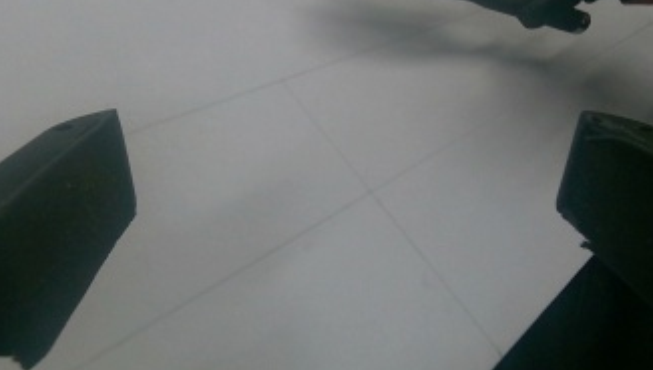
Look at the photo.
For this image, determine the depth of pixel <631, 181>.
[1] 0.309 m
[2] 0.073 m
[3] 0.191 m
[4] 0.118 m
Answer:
[2] 0.073 m
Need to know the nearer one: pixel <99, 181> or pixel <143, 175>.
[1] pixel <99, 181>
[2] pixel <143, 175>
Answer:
[1] pixel <99, 181>
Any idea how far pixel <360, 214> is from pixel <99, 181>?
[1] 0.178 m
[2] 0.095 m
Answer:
[1] 0.178 m
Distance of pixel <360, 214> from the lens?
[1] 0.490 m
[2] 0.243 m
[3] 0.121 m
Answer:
[2] 0.243 m
